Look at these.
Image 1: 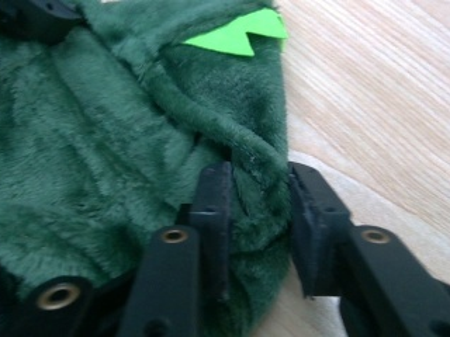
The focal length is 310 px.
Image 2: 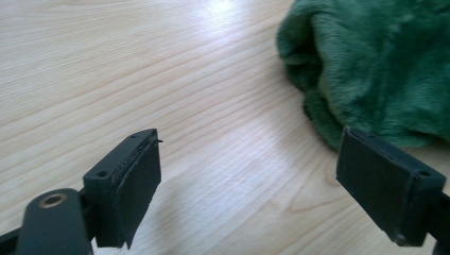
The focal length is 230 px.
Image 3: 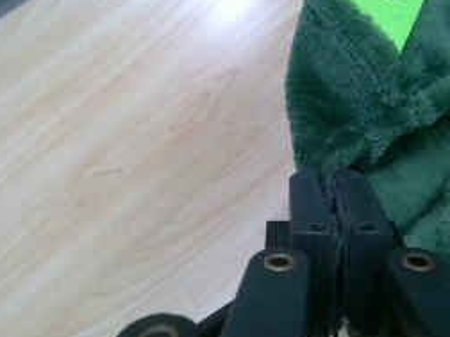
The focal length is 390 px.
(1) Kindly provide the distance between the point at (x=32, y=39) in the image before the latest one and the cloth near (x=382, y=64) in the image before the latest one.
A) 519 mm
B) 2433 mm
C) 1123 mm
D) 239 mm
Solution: D)
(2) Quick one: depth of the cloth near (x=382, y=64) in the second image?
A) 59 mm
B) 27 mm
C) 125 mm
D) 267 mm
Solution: C)
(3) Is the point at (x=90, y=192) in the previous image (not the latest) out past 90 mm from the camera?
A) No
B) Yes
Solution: A)
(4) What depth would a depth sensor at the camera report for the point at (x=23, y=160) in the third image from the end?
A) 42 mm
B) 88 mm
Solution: B)
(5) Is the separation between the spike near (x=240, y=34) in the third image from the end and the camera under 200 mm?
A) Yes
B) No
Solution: A)
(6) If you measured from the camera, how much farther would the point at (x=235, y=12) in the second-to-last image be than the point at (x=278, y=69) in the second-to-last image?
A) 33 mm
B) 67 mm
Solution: A)
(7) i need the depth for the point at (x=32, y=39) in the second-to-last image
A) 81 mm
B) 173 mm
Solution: B)
